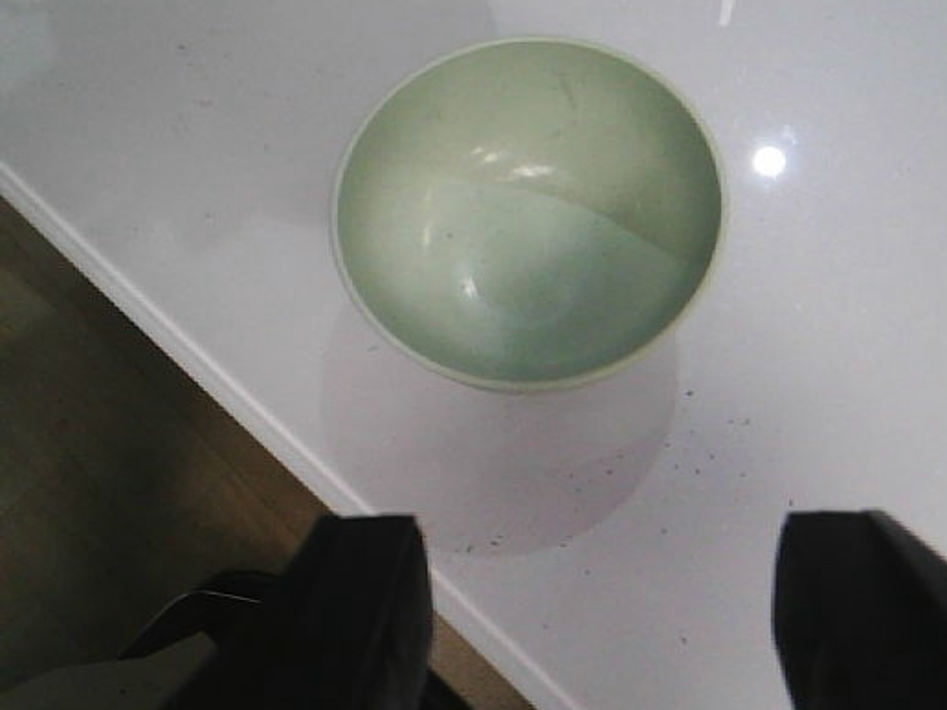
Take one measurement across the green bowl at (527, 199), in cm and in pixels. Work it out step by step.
Real size ≈ 12.2 cm
Opposite edges: (402, 86), (654, 338)
Size in pixels = √((654 − 402)² + (338 − 86)²) = 356 px
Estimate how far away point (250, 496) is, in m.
1.01
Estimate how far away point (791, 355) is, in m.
0.35
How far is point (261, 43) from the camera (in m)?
0.40
